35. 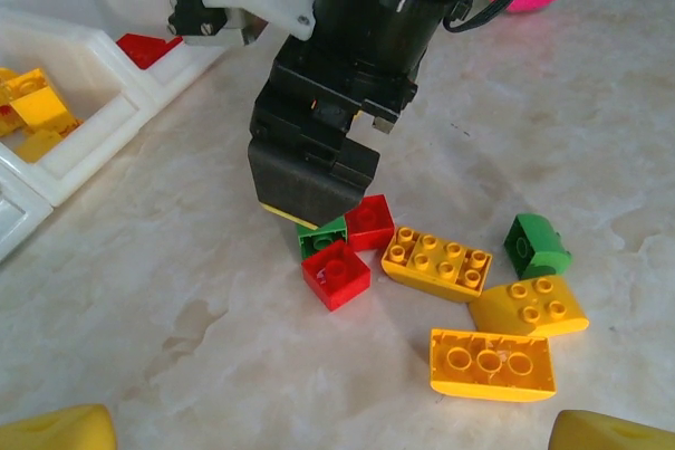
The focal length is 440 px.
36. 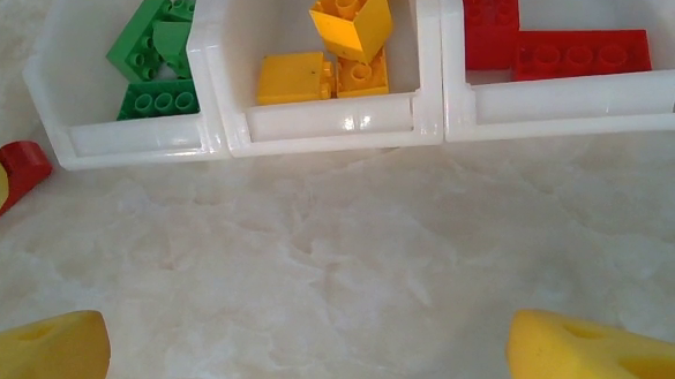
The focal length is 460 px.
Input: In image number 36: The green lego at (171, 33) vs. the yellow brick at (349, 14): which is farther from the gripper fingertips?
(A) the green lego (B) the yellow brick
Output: A
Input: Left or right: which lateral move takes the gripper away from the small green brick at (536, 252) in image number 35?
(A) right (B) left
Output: B
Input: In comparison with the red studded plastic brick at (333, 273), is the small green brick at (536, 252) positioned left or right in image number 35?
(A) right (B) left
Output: A
